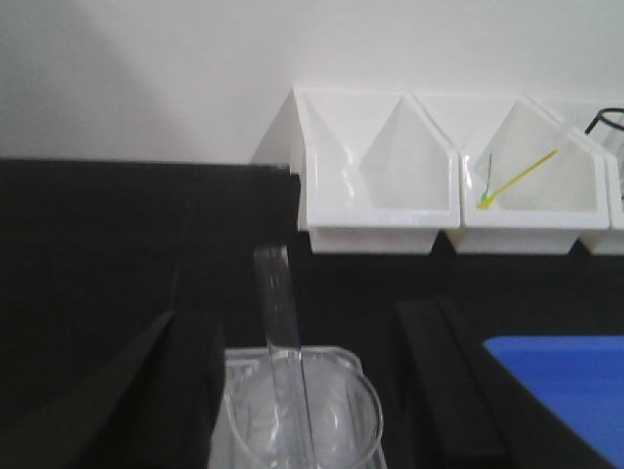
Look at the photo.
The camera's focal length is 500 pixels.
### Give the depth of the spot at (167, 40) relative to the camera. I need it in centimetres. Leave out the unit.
59

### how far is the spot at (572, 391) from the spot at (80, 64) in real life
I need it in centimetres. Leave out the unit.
61

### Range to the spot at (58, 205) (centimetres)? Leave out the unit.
57

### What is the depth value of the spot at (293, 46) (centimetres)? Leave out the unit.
61

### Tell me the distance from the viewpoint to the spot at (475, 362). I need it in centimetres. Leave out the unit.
9

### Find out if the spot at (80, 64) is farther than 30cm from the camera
yes

